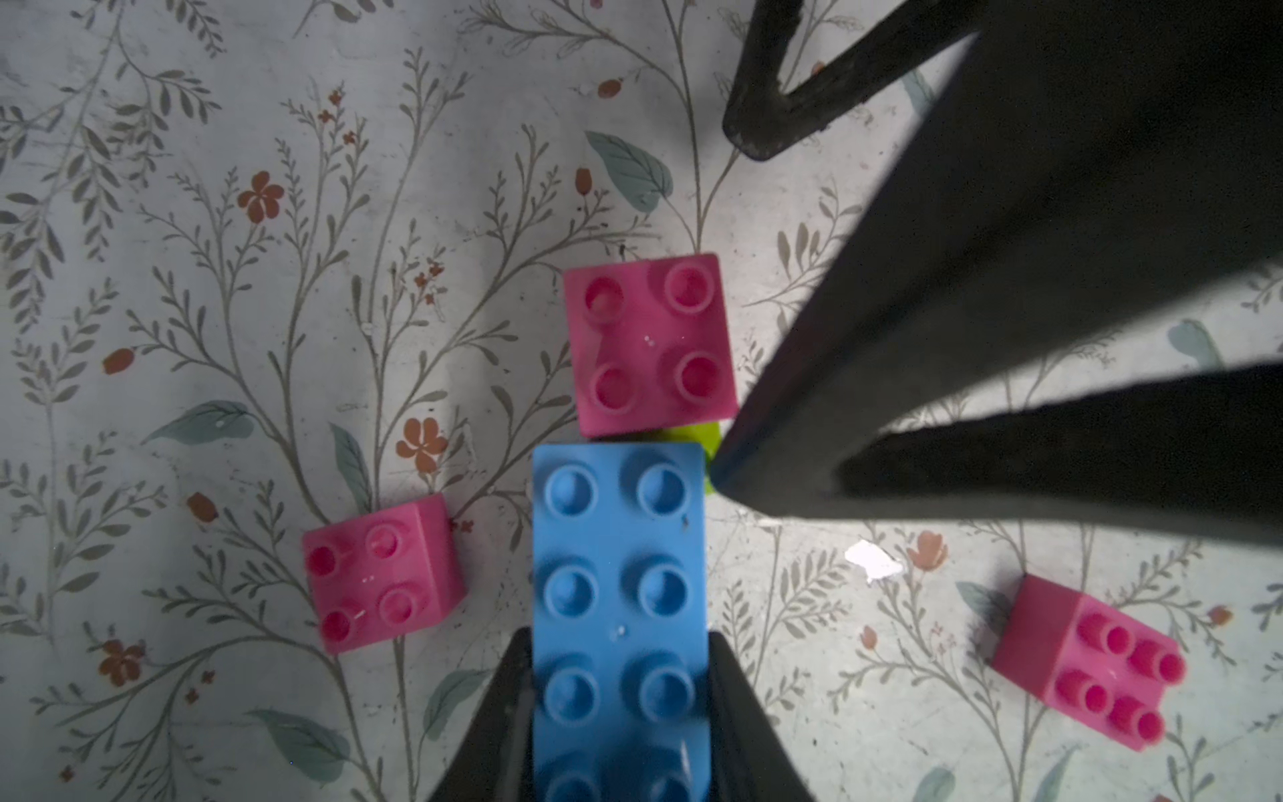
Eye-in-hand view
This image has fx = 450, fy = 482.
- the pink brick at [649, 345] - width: 3 cm.
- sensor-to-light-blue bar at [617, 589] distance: 8 cm.
